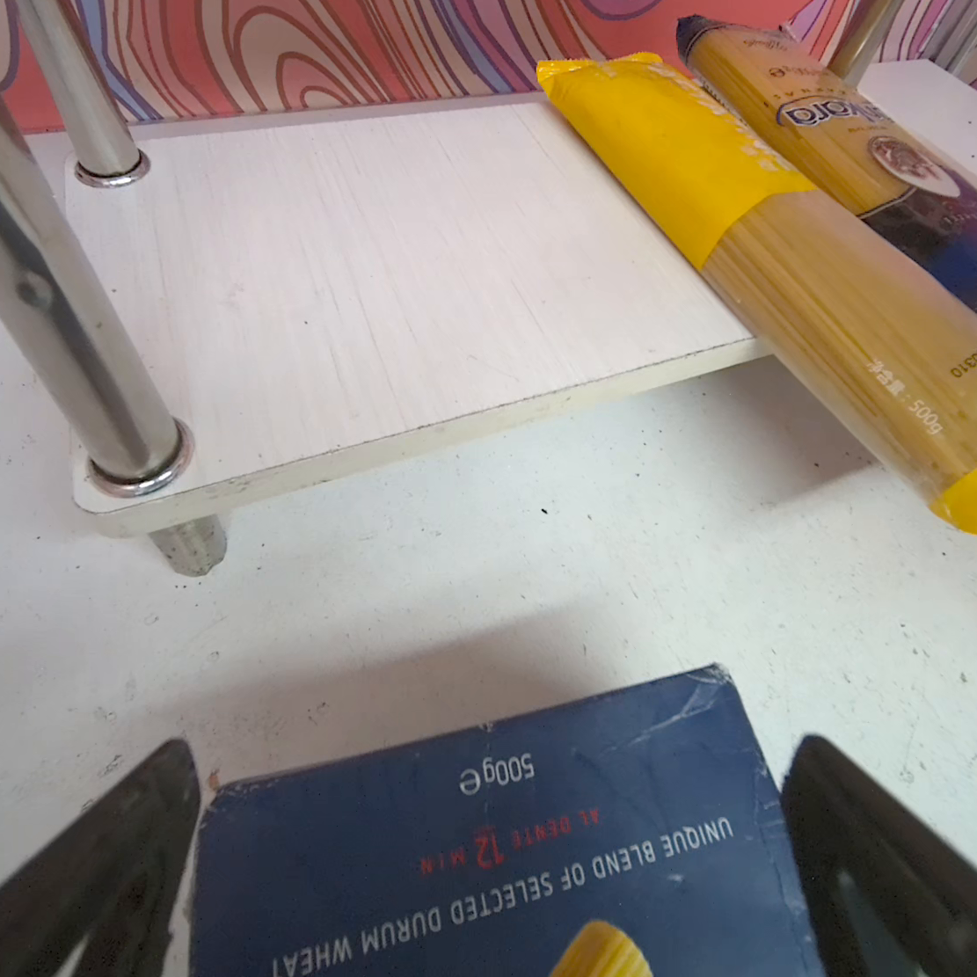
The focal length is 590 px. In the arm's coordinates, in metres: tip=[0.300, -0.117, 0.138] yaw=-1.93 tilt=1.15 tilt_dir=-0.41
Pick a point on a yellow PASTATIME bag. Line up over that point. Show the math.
Yellow PASTATIME bag: pixel (949, 402)
Spot straight below the gripper: (453, 830)
Gap right in the image: about 0.170 m
Gap up in the image: about 0.119 m
Image right, in the arm's axes = (cos(yaw), sin(yaw)) = (cos(-1.93), sin(-1.93)) = (-0.352, -0.936)
Image up, in the arm's axes = (-sin(yaw), cos(yaw)) = (0.936, -0.352)
Move = gap right * image right + gap up * image up = 0.170 * (-0.352, -0.936) + 0.119 * (0.936, -0.352) = (0.052, -0.201) m
Goal = tip + move = (0.300, -0.117) + (0.052, -0.201) = (0.352, -0.318) m
Length of the move = sqrt(0.052^2 + (-0.201)^2) = 0.208 m
Lined up before the move (within 0.02 m)? 0.208 >= 0.02, so no
